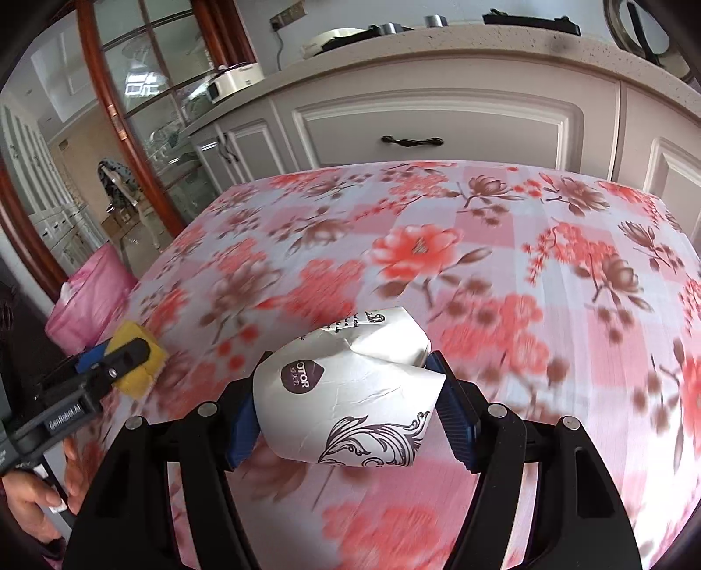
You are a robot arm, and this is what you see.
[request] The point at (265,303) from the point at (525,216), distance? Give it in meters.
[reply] Roughly 0.252 meters
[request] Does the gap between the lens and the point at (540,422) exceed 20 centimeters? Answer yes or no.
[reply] No
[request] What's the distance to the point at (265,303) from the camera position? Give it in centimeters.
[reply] Roughly 22.1 centimeters
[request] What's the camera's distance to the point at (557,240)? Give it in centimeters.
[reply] Roughly 18.3 centimeters
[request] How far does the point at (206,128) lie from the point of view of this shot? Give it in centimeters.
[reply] Roughly 82.1 centimeters
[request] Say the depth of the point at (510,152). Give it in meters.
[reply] Roughly 0.338 meters
